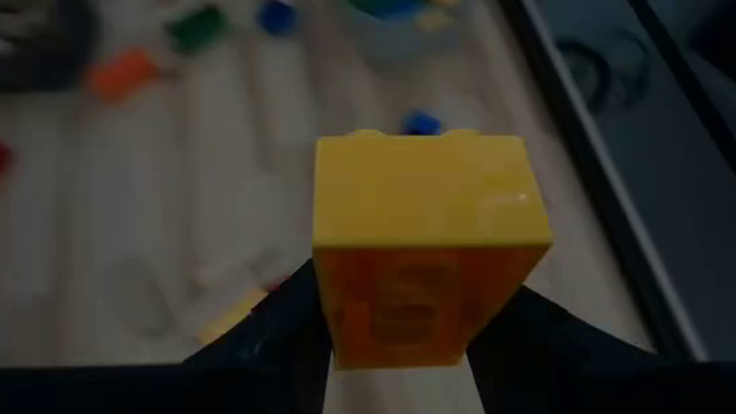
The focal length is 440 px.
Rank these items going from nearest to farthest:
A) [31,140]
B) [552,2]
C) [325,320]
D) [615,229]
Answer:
[325,320]
[615,229]
[31,140]
[552,2]

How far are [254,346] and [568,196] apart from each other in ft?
1.43

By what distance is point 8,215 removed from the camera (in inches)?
16.72

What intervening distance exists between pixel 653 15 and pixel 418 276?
2.02m

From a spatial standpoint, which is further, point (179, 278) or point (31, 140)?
point (31, 140)

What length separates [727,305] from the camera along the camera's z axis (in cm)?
123.2

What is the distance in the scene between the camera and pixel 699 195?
1.36m

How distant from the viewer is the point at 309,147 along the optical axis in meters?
0.46

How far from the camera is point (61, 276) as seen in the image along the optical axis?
40.3 centimetres

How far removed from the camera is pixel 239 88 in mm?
484

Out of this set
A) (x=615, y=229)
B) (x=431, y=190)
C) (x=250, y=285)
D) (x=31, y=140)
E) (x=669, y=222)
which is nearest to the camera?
(x=431, y=190)

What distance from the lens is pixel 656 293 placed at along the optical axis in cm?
39.2

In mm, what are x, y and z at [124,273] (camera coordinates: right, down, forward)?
(-229, 62, 401)

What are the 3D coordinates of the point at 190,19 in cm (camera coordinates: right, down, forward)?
(-20.8, -21.9, 50.0)

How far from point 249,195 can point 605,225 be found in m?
0.35

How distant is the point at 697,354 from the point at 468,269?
0.42m

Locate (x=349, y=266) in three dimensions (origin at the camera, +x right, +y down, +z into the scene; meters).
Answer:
(-0.003, 0.008, 0.061)

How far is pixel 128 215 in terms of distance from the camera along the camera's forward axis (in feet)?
1.40

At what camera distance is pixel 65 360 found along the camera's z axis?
0.38m

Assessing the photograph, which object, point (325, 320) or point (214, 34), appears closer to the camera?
point (325, 320)

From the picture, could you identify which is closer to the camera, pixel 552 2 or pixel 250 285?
pixel 250 285

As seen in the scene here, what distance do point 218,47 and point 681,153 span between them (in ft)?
4.90

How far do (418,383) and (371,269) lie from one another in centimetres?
34.4
